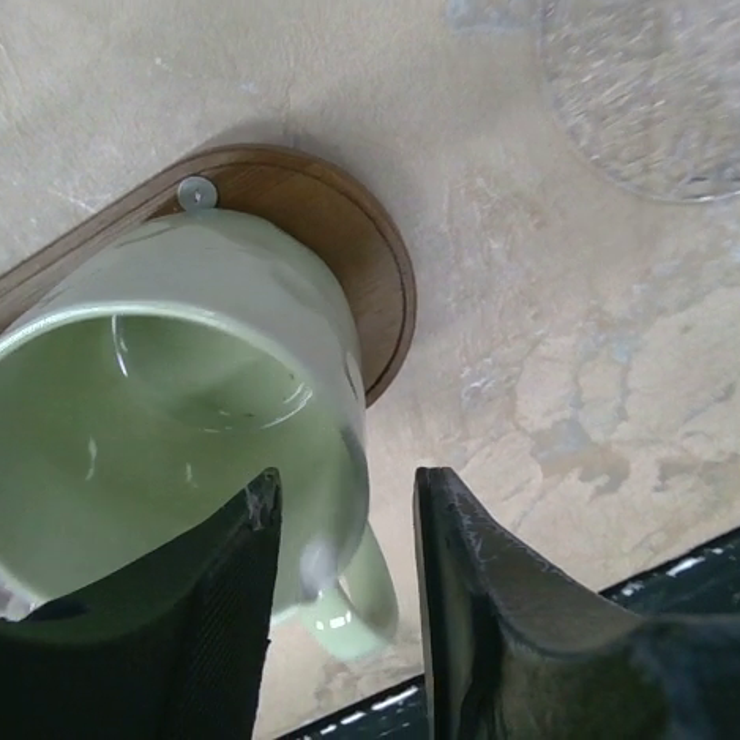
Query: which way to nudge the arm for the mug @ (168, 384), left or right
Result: Left for the mug @ (168, 384).
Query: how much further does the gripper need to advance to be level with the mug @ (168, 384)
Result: Looks like 6.1 centimetres.
